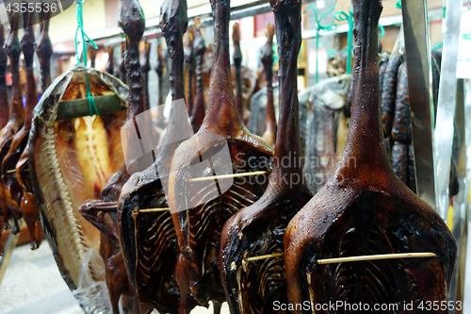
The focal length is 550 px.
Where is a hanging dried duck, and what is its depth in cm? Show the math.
Position in the image: (23, 160)
Edge pixels: (32, 247), (45, 13)
Size in pixels = √((45 - 32)² + (247 - 13)²) = 234 px
True size ≈ 50.0 cm
Distance = focal length · true size / size in pixels = 550 · 50.0 / 234 = 117.5 cm
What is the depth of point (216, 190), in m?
0.876
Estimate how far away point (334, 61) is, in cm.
141.9
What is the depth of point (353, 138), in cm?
72.0
